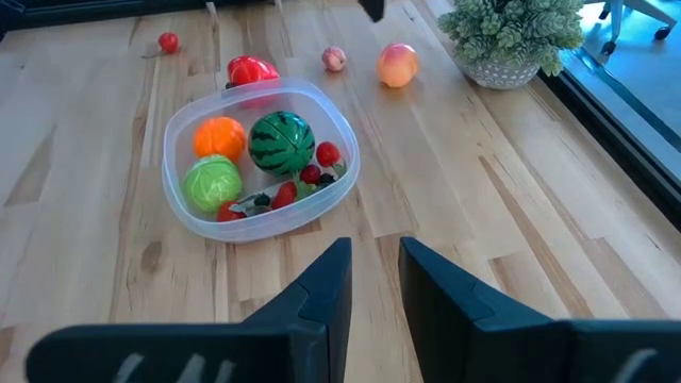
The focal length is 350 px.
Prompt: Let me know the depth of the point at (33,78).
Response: 45.8cm

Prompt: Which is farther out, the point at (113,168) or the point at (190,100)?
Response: The point at (190,100)

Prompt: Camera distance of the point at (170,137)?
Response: 32.5cm

